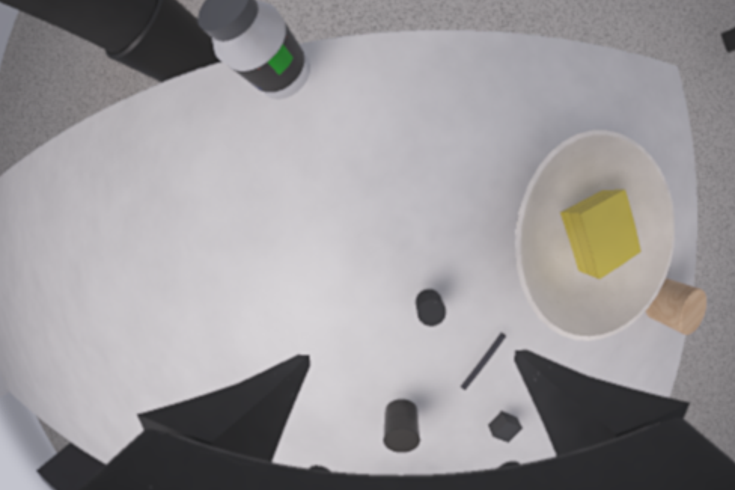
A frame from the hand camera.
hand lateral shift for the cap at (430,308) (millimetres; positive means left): -12
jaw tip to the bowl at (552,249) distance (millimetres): 142
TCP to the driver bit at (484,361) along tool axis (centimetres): 8.7
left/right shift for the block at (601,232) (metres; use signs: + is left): -0.127
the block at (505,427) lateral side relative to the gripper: right
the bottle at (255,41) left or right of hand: left
